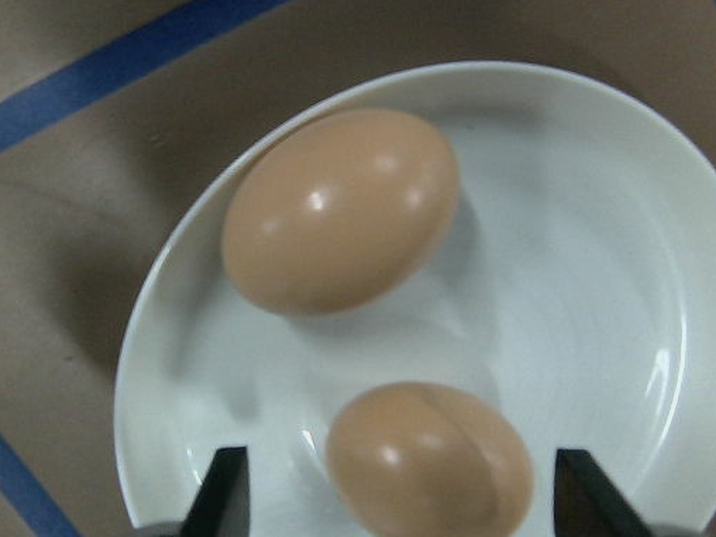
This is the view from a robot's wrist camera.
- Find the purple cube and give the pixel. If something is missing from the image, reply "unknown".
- unknown
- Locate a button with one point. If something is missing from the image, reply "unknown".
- unknown
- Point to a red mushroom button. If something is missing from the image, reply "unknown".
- unknown
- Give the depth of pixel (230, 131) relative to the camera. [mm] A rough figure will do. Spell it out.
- One hundred sixty-four millimetres
